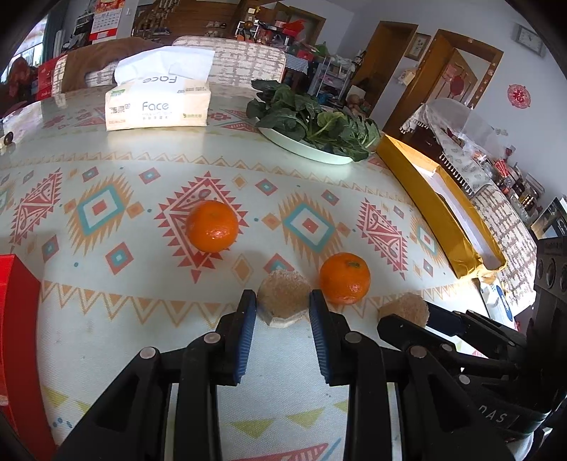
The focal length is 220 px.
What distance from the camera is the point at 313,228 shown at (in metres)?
0.19

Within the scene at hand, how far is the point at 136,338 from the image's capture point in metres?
0.09

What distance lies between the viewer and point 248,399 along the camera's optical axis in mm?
93

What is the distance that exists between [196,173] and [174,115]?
10.6 centimetres

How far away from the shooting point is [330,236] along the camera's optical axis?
7.47 inches

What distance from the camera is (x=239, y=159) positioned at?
220 mm

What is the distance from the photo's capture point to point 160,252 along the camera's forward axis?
129 mm

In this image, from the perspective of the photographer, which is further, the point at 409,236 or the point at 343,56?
the point at 343,56

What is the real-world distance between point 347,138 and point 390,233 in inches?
5.17

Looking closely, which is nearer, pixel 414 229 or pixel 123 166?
pixel 123 166

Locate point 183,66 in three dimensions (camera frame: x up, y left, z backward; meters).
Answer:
(0.217, 0.125, -0.188)

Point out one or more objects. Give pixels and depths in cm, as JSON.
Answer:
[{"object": "tissue pack", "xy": [156, 106], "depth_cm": 19.0}]

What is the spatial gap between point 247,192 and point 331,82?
12.873 ft

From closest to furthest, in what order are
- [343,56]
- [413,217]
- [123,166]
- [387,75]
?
[123,166] → [413,217] → [387,75] → [343,56]

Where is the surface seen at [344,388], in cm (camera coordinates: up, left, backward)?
(-9.4, -3.9, -11.0)

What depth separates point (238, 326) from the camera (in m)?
0.09

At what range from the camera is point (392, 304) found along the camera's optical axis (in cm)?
14.3

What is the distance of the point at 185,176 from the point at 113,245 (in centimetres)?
9.2
